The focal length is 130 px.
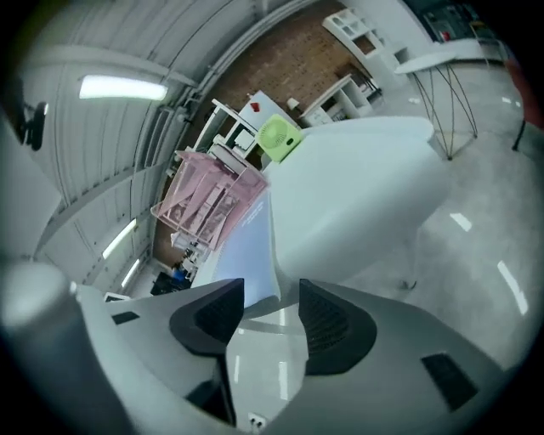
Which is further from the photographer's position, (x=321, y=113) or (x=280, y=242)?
(x=321, y=113)

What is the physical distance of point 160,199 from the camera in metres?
3.239

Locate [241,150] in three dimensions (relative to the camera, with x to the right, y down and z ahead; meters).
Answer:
(-0.498, -1.158, 2.079)

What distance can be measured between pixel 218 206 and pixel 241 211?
0.255 feet

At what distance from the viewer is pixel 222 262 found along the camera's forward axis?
0.264m

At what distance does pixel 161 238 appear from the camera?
4.225 m

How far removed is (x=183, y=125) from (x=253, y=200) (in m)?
3.158

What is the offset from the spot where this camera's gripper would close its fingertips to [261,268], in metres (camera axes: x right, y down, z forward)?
(-0.003, 0.005, 0.031)

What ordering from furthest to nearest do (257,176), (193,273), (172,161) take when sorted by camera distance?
(193,273)
(172,161)
(257,176)

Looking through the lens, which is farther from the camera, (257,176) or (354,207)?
(257,176)

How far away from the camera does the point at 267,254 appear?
14.5 centimetres

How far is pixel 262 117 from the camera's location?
1.744 m

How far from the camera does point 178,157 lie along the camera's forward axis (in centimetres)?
212.8

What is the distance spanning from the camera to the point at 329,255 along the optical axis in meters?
0.106

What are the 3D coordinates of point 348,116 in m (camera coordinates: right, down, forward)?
(1.557, -1.977, 1.913)

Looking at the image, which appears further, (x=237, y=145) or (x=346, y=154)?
(x=237, y=145)

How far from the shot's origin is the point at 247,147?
2.005 m

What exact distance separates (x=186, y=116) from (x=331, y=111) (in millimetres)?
2849

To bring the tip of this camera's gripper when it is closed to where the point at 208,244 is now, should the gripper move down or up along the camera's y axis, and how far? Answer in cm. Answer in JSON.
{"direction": "down", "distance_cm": 5.1}

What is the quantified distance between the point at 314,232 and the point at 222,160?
18.17 inches

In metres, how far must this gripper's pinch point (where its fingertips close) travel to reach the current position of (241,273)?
0.072

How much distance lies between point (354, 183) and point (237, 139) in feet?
7.515

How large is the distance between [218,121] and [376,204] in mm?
2754

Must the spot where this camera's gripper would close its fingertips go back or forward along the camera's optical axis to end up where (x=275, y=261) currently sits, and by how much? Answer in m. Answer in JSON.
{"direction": "forward", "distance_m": 0.025}

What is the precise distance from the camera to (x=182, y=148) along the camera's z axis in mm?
2505

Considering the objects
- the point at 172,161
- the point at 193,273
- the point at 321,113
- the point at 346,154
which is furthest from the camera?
the point at 193,273

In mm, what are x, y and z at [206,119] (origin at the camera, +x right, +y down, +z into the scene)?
(-1078, -1662, 1744)
